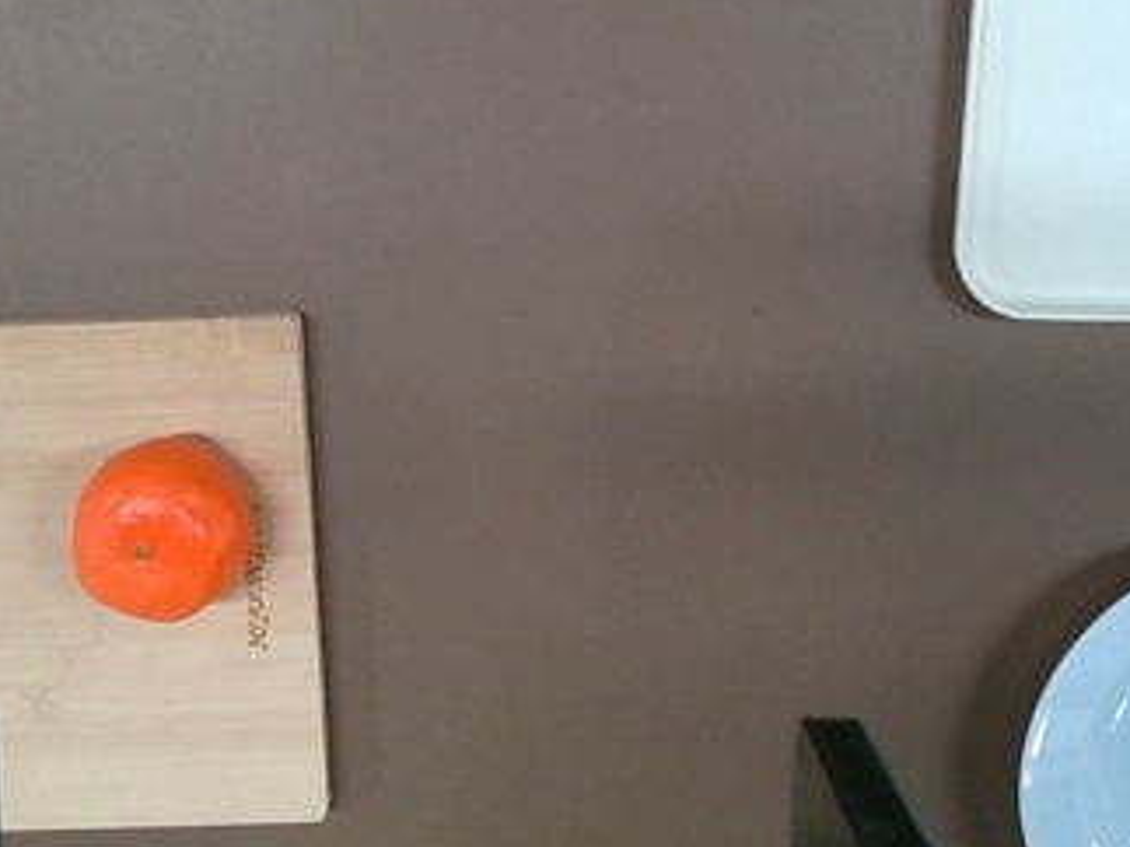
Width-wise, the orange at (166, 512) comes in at 7 cm.
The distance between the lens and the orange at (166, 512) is 55 cm.
